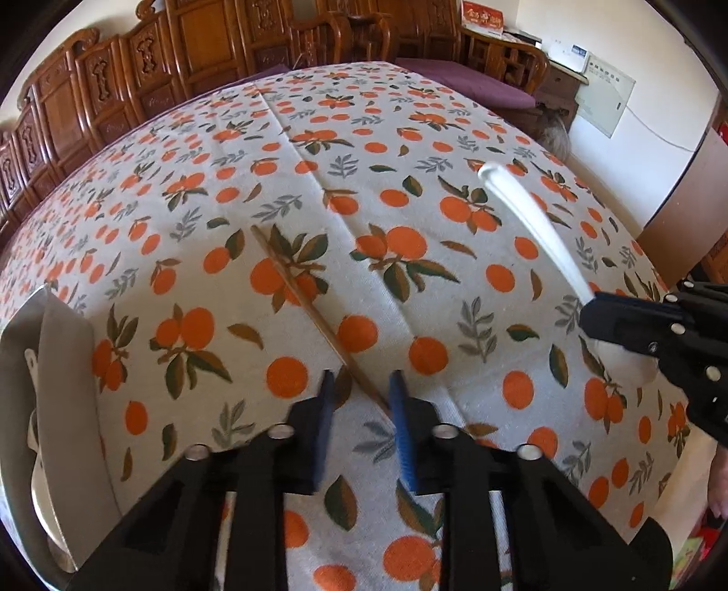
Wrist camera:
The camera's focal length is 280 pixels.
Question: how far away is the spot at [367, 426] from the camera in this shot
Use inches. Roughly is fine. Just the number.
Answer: 5

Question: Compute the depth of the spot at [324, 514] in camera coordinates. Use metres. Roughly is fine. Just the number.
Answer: 0.10

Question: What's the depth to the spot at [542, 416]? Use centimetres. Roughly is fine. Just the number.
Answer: 12

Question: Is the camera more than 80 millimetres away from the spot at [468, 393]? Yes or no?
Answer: Yes.

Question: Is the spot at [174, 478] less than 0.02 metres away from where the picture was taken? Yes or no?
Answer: No.

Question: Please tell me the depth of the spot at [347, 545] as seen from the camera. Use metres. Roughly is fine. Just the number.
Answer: 0.09

